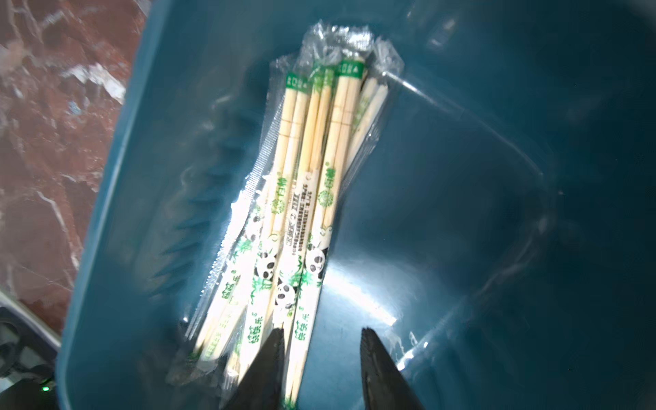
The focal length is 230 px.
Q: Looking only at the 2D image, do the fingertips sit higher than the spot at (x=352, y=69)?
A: no
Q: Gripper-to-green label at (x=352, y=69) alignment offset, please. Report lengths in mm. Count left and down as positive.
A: -12, -93
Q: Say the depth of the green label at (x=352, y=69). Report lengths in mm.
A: 97
